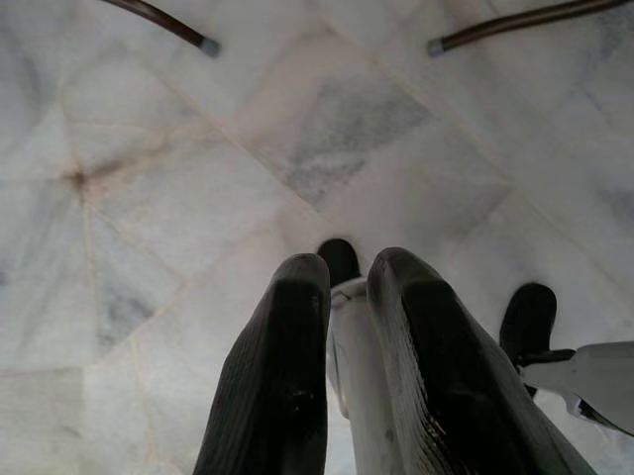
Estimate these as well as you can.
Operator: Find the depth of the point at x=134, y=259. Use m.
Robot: about 0.665 m
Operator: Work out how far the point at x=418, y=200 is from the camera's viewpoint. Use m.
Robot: about 0.643 m
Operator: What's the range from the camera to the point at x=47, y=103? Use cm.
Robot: about 67.9 cm
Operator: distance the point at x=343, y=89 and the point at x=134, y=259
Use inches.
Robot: about 17.3 in
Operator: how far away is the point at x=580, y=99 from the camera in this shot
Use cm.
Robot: about 64.1 cm
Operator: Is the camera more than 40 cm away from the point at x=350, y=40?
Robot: yes
